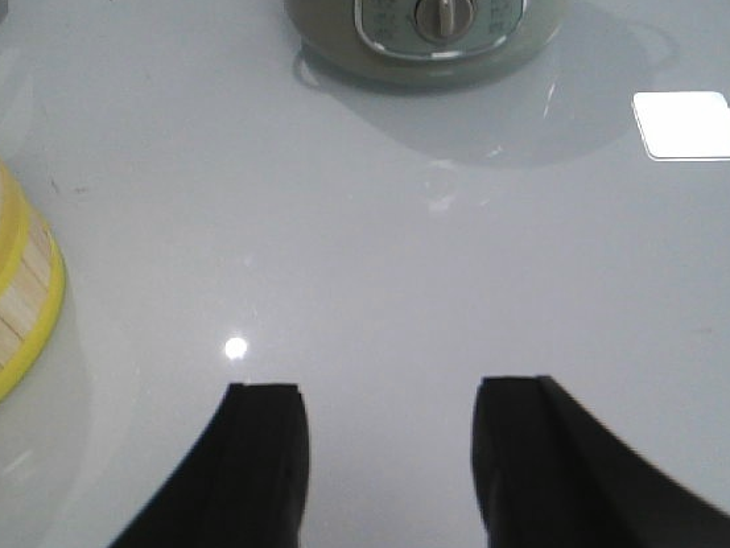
In this image, the depth of the spot at x=276, y=283 is roughly 421 millimetres.
For the spot at x=258, y=161 versus the spot at x=654, y=275, closer to the camera is the spot at x=654, y=275.
The distance of the spot at x=654, y=275 from the spot at x=276, y=283 is about 241 millimetres.
Between the spot at x=54, y=182 and the spot at x=614, y=358, the object deeper in the scene is the spot at x=54, y=182.
The spot at x=321, y=431 lies at roughly 360 millimetres from the camera.
The distance separating the spot at x=614, y=358 and the spot at x=54, y=182 is roughly 404 millimetres.
